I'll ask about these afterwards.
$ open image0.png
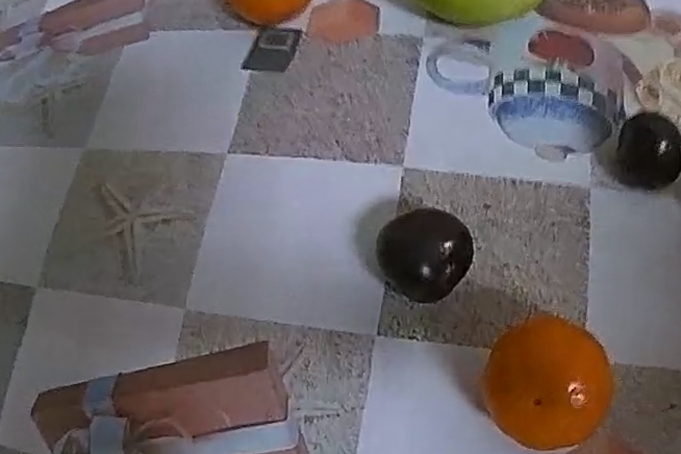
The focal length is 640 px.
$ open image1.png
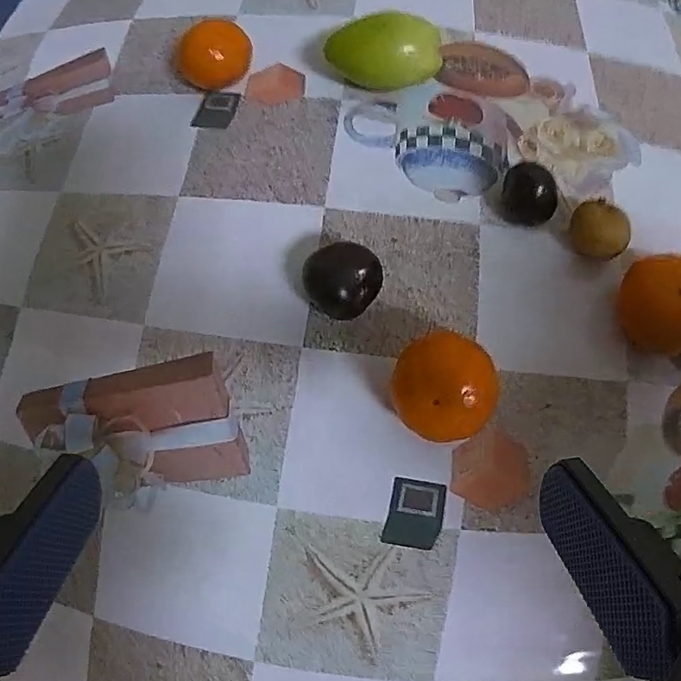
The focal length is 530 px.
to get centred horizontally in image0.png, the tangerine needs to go left.
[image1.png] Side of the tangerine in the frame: right.
